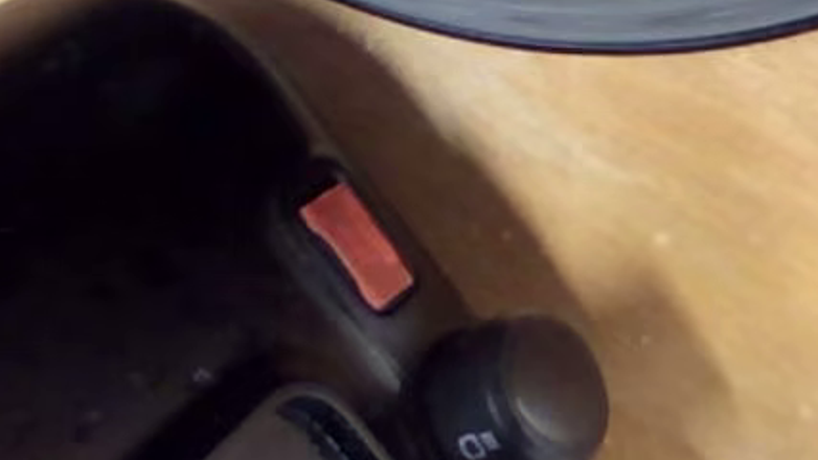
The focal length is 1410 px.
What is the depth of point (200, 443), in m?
0.250
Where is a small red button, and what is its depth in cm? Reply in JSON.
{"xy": [340, 217], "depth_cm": 28.9}
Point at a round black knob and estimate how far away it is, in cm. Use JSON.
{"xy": [510, 374], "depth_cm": 28.3}
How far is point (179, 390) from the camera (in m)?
0.251
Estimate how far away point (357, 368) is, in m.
0.282
